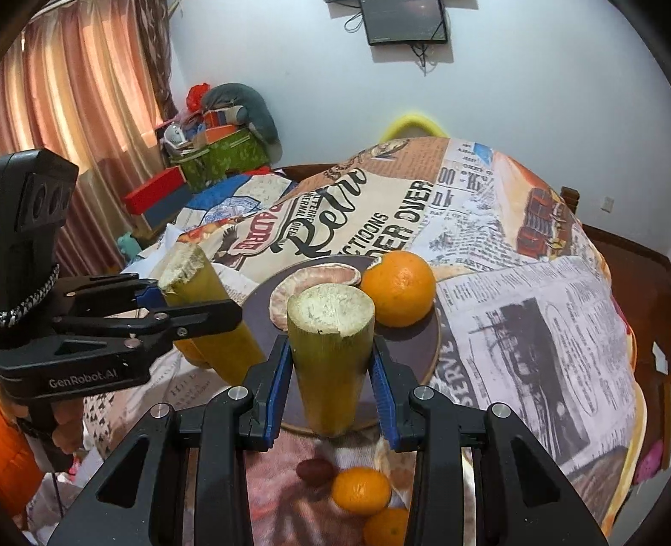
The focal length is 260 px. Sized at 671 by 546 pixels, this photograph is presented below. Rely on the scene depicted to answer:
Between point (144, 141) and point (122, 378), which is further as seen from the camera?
point (144, 141)

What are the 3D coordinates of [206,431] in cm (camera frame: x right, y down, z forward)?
(-3.5, 4.2, 5.5)

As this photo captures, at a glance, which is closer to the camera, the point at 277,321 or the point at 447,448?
the point at 447,448

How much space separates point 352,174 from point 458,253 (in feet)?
0.901

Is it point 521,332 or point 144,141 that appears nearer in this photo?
point 521,332

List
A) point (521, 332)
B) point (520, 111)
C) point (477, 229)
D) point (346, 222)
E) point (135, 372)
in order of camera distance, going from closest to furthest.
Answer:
1. point (135, 372)
2. point (521, 332)
3. point (477, 229)
4. point (346, 222)
5. point (520, 111)

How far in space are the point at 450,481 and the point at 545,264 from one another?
34.0 centimetres

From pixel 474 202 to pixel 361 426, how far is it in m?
0.400

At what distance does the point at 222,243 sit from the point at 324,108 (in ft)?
4.286

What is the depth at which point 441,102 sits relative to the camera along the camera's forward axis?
1.053 meters

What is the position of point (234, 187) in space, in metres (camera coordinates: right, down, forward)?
(-0.413, -0.352, 0.989)

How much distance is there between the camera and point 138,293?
5.26 inches

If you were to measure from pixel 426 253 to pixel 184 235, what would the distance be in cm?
42.5

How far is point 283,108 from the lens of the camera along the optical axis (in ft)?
4.596

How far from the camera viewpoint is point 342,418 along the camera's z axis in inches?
4.98

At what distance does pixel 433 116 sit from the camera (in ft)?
3.670

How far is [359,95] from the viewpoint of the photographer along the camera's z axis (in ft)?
3.918

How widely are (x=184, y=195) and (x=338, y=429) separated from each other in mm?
1174

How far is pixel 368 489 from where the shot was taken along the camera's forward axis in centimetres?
11.3

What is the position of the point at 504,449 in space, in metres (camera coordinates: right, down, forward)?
(0.045, 0.045, 0.046)

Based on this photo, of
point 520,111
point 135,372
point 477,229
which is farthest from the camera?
point 520,111

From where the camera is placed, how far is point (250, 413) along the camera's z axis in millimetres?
69

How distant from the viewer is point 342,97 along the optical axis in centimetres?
123.6
